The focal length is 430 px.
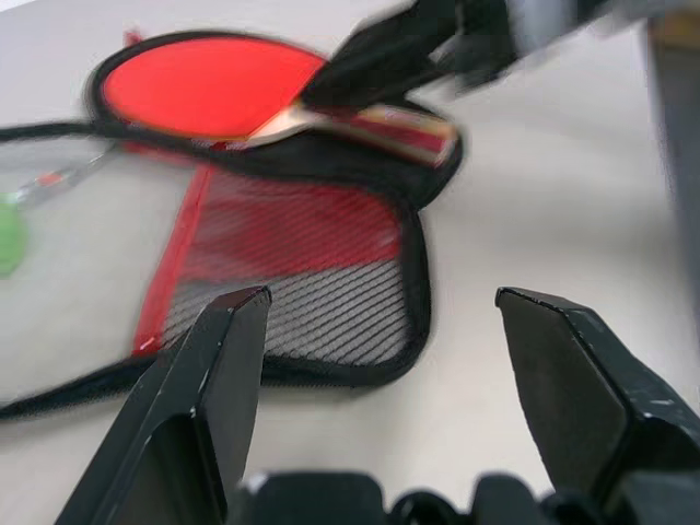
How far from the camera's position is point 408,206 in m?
0.221

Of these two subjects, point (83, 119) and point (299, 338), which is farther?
point (83, 119)

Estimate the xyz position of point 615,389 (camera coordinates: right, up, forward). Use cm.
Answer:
(3.9, -1.8, 6.2)

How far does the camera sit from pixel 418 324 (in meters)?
0.184

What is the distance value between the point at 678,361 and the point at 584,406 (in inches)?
6.16

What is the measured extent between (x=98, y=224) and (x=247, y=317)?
0.183 meters

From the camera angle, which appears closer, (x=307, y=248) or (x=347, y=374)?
(x=347, y=374)

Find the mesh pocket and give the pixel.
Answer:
(295, 273)

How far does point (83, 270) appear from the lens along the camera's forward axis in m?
0.205

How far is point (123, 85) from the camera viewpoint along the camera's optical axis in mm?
307

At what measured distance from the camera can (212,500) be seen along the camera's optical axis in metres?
0.064

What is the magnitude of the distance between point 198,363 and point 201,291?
0.133 meters

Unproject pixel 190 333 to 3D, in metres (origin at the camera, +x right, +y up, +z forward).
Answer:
(-0.027, -0.012, 0.072)

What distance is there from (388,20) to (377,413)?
0.194m

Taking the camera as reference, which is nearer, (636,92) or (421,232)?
(421,232)

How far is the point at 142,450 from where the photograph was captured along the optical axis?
0.055m

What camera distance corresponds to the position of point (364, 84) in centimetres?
22.9

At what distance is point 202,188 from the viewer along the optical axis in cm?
23.2
